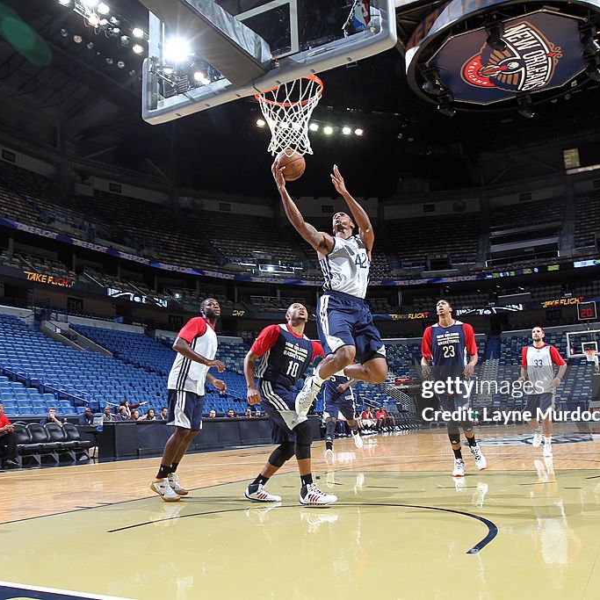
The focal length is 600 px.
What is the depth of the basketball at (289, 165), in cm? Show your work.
Edge pixels: (290, 148), (290, 181)
Real span ≈ 28.9 cm
Span in pixels = 181 - 148 = 33 px
Distance from the camera = focal length × real span / span in pixels = 600 × 28.9 / 33 = 525.5 cm
